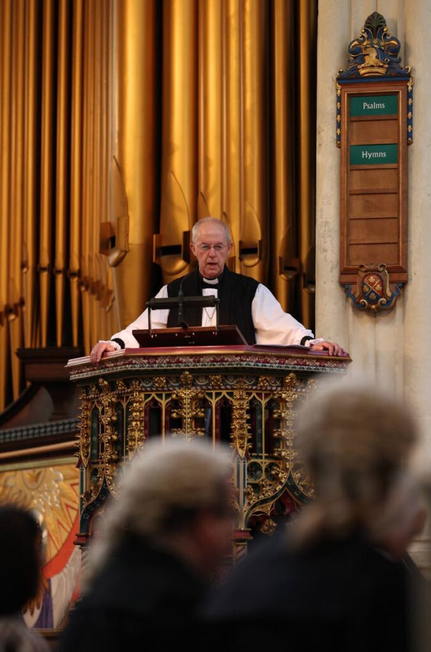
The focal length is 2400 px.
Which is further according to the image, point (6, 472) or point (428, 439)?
point (6, 472)

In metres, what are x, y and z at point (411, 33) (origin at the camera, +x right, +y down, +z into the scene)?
(1.06, -1.58, 12.91)

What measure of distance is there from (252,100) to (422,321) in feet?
6.78

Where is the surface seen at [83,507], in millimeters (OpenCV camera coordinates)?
(-536, 737, 9704)

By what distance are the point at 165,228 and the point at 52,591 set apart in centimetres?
230

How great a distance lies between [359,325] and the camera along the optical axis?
41.9ft

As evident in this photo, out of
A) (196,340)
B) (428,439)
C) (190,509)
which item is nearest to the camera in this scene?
(190,509)

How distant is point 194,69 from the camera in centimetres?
1443

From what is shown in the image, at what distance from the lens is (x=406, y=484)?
3869 millimetres

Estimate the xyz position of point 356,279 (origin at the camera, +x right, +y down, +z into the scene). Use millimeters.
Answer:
(752, -246, 12759)

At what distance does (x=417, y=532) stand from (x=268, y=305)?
765 centimetres

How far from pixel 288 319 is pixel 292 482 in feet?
7.55

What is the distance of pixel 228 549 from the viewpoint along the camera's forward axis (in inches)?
351

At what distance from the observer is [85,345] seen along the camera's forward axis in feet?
52.1

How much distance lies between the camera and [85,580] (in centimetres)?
922

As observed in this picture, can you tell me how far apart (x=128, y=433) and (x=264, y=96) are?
514cm

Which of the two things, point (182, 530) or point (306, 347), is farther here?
point (306, 347)

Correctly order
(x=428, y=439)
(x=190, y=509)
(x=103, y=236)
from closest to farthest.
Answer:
(x=190, y=509), (x=428, y=439), (x=103, y=236)

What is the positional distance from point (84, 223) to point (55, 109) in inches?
38.1

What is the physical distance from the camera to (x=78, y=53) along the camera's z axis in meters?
16.5

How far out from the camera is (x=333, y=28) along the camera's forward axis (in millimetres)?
13124

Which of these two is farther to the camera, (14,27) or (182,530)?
(14,27)

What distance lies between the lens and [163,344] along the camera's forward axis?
31.2ft
